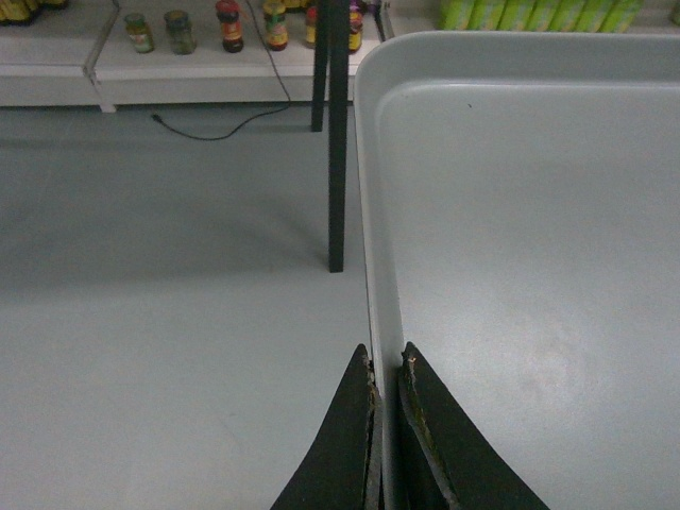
1. Point to the tray, then give the depth in inches. Don't guess: give not visible if it isn't shown.
<531, 235>, 5 inches
2. Can you measure point <527, 422> to point <630, 430>? Round it. Answer in a sentence.
Measured point to point, point <527, 422> and point <630, 430> are 1 inch apart.
